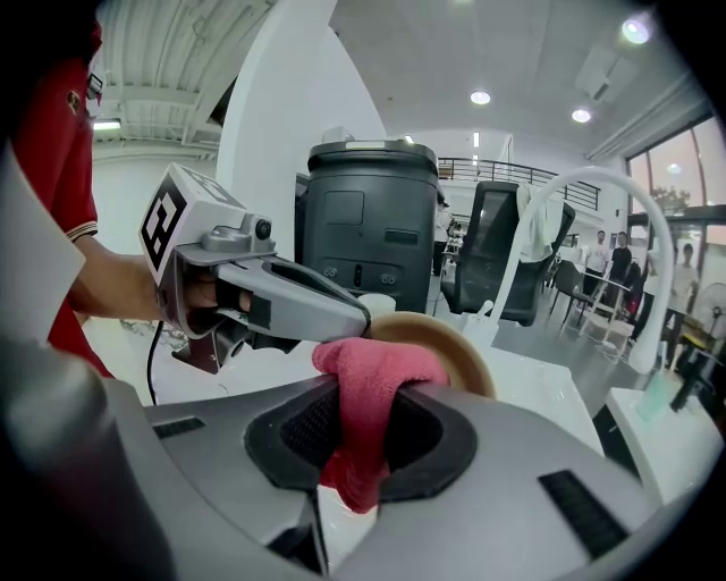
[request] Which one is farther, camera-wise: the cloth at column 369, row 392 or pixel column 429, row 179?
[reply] pixel column 429, row 179
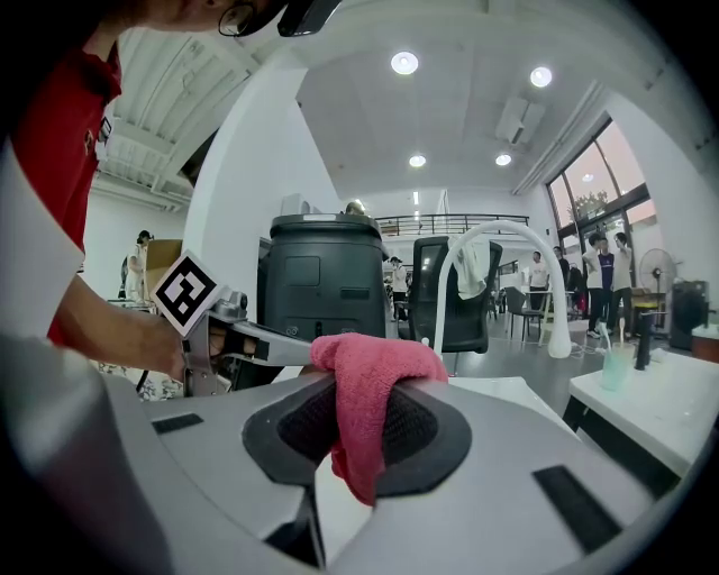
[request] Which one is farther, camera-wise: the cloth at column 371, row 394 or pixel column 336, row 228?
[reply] pixel column 336, row 228
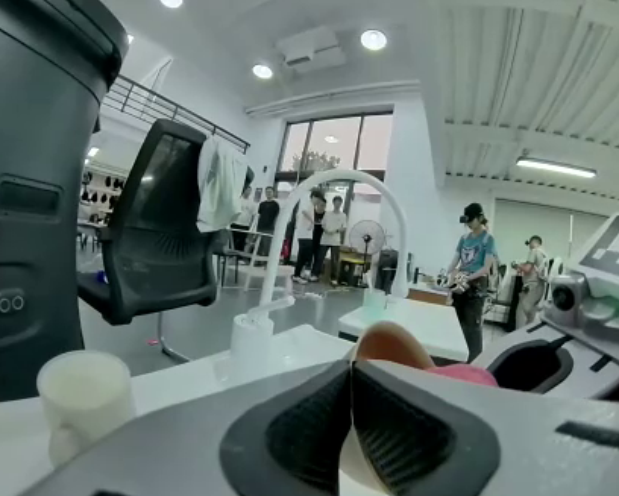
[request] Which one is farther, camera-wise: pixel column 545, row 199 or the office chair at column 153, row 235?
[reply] pixel column 545, row 199
